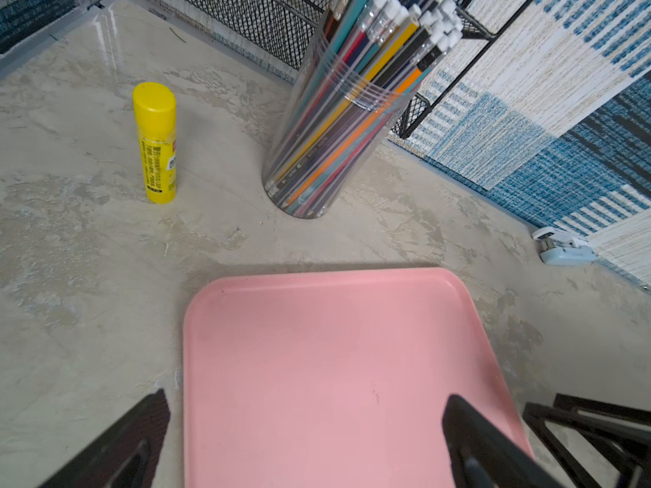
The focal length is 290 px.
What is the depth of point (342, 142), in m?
0.211
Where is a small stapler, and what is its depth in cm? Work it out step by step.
Pixel: (565, 250)
Edge pixels: (564, 231), (564, 265)
Size in the image = 265 - 231 = 34 px
Real size: about 5.4 cm
Depth = focal length * real size / size in the image = 290 * 5.4 / 34 = 46.1 cm
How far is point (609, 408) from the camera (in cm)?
23.2
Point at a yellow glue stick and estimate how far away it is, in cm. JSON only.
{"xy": [155, 142], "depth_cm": 19.3}
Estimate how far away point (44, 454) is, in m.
0.163
